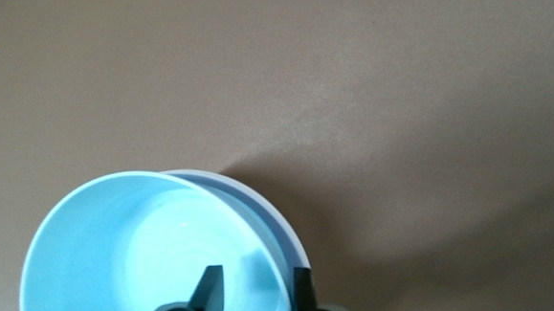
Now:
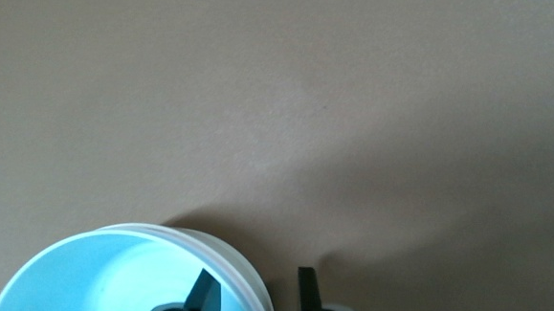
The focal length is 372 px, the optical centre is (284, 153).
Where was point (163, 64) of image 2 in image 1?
[219, 9]
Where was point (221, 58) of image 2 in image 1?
out of view
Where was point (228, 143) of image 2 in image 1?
[285, 70]
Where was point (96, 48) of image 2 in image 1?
[158, 5]
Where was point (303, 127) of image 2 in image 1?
[354, 44]
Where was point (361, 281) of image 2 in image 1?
[425, 183]
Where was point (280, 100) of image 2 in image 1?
[330, 23]
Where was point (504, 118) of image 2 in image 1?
out of view
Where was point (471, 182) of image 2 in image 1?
[528, 71]
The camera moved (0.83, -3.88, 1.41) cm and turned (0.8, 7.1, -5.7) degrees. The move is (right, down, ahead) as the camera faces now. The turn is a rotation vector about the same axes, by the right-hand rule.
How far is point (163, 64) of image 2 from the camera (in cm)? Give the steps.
Match in image 1: (219, 9)
Lens distortion: small
With the camera's turn undone = (219, 9) rotated by (-0.8, -7.1, 5.7) degrees = (186, 3)
Disparity in y = 3 - 64 = -61 px
Pixels from centre = 3 - 153 = -150 px
Depth = (focal length * move down - pixels from centre * move ahead) / disparity = (372 * (-3.88) - (-150) * 1.41) / (-61) = (-1443.36 - (-211.5)) / (-61) = -1231.86 / (-61) = 20.2 cm
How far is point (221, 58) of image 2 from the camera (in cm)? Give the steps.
Match in image 1: out of view, so can't triangulate
Depth by eye ~ 19.1 cm
